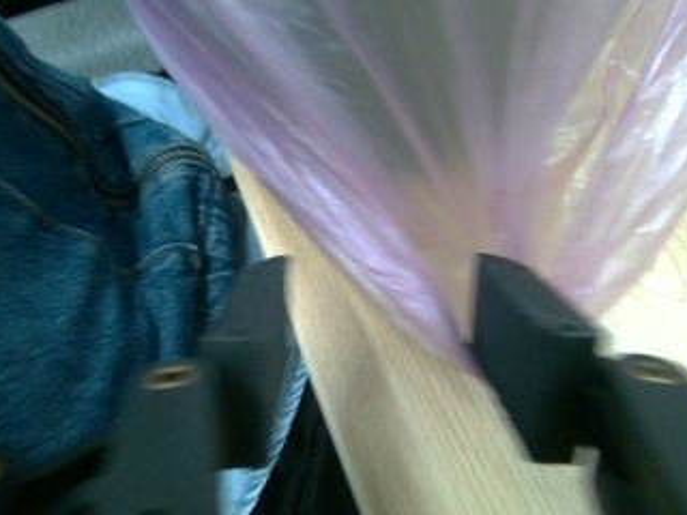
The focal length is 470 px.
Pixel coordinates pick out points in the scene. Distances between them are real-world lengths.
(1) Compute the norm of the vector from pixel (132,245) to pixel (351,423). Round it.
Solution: 0.12 m
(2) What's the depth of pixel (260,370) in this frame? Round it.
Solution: 0.07 m
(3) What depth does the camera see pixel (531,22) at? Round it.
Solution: 0.19 m
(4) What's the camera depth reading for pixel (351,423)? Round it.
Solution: 0.14 m
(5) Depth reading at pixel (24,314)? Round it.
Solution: 0.14 m
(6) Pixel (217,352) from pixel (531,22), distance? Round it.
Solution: 0.18 m
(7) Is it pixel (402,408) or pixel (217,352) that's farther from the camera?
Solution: pixel (402,408)
